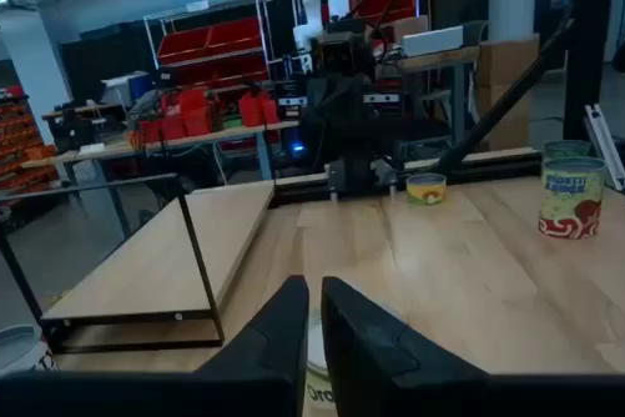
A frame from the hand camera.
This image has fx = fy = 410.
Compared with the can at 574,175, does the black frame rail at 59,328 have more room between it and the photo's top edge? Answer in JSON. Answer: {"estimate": "yes"}
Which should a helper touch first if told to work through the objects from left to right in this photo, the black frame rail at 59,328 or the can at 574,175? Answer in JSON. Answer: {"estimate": "the black frame rail"}
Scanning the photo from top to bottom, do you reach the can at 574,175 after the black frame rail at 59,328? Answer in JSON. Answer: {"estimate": "no"}
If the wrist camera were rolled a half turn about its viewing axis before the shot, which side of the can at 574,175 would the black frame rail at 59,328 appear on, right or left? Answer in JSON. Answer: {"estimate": "right"}
